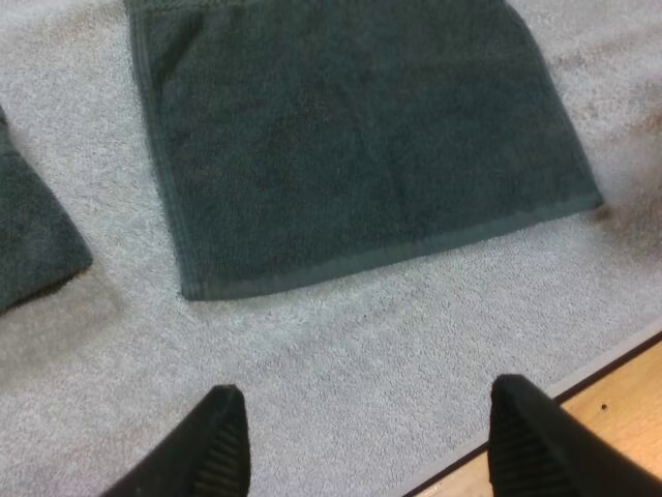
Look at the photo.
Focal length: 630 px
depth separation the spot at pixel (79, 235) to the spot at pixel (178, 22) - 71mm
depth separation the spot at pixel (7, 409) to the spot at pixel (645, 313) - 89mm
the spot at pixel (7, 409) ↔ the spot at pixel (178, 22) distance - 267mm
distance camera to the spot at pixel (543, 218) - 434mm
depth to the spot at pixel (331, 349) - 379mm
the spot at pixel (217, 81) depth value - 422mm
